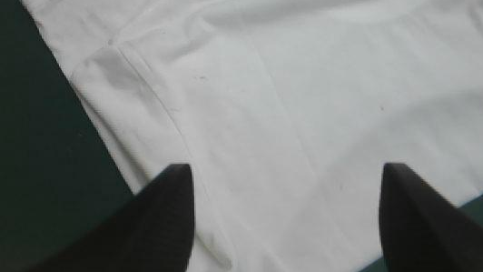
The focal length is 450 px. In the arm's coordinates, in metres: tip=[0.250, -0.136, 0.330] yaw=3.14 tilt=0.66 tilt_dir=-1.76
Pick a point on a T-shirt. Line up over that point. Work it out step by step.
T-shirt: at (327, 80)
Spot straight below the gripper: (246, 205)
Gap right in the picture: about 0.071 m
Gap up in the picture: about 0.103 m
Picture right, in the arm's axes = (cos(yaw), sin(yaw)) = (cos(3.14), sin(3.14)) = (-1.000, 0.002)
Picture up, in the arm's axes = (-sin(yaw), cos(yaw)) = (-0.002, -1.000)
Move = gap right * picture right + gap up * picture up = 0.071 * (-1.000, 0.002) + 0.103 * (-0.002, -1.000) = (-0.071, -0.103) m
Goal = tip + move = (0.250, -0.136) + (-0.071, -0.103) = (0.179, -0.239) m
Distance to move = sqrt((-0.071)^2 + (-0.103)^2) = 0.125 m
Already lined up (within 0.02 m)? 0.125 >= 0.02, so no
